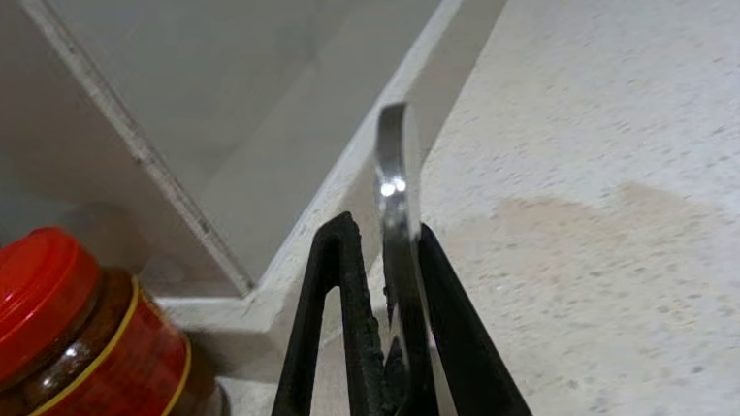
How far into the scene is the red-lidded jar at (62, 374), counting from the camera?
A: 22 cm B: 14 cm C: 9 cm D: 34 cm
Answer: A
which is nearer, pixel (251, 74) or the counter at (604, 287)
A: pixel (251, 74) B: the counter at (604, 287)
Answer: B
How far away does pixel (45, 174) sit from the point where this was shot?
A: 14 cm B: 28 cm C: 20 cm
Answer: B
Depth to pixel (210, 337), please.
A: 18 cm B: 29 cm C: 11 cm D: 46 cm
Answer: B
